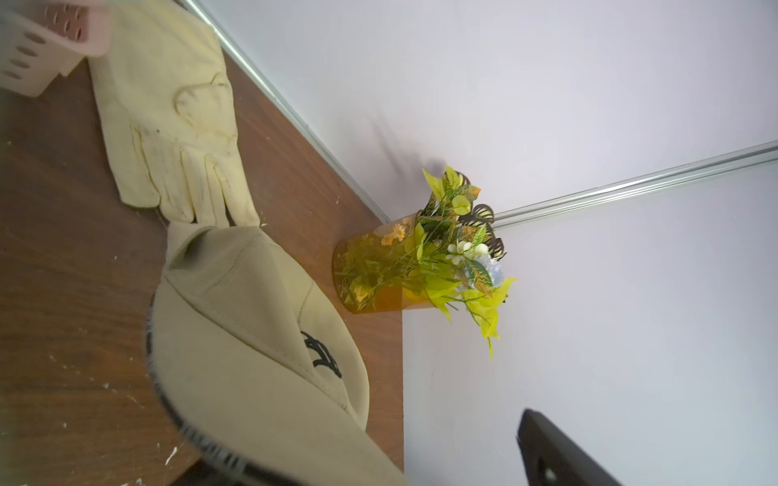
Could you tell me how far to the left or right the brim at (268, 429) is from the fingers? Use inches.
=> Around 1.2in to the left.
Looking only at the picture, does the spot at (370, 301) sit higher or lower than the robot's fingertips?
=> In the picture, the spot at (370, 301) appears higher than the robot's fingertips.
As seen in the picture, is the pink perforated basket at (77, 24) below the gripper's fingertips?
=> No.
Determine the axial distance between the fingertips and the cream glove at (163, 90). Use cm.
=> 26.0cm along the approach axis.
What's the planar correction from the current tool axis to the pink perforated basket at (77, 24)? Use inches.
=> It's 7.7in to the left and 5.4in up in the gripper's frame.
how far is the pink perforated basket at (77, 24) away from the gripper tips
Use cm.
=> 28.3cm in a straight line.
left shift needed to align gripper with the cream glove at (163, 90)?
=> Yes
